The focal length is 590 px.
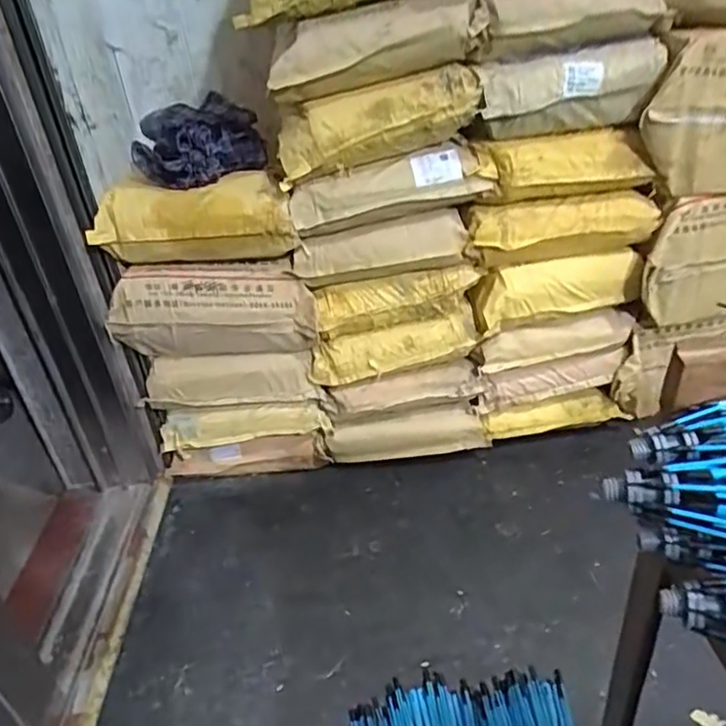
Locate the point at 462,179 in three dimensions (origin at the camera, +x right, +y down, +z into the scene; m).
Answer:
(0.211, -0.387, 1.241)

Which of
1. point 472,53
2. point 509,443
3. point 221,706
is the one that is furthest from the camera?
point 509,443

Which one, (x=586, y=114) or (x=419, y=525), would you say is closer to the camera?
(x=586, y=114)

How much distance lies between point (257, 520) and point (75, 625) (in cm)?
42.2

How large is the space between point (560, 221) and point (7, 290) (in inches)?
46.84

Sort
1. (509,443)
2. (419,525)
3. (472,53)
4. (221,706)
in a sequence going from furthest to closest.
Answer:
(509,443)
(419,525)
(472,53)
(221,706)

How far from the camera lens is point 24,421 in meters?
1.869

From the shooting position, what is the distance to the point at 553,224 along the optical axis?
1.270 meters

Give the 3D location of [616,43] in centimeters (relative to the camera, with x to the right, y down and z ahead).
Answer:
(50.6, -63.8, 117.1)

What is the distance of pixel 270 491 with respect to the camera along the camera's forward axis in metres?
1.463

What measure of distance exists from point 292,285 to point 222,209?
0.714 feet

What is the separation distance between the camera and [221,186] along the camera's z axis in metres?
1.279

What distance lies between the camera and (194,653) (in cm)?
114.4

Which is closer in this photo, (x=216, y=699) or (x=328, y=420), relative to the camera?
(x=216, y=699)

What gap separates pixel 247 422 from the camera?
144.8cm

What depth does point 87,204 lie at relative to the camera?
1.137 metres

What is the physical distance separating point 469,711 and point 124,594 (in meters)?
0.804

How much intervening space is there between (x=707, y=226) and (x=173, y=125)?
45.64 inches

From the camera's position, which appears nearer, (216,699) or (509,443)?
(216,699)

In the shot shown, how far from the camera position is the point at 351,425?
1485mm

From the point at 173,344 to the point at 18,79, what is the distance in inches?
23.00

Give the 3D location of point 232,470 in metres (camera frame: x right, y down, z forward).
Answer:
(-0.338, 0.277, 1.513)

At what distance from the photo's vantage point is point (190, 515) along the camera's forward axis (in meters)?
1.433
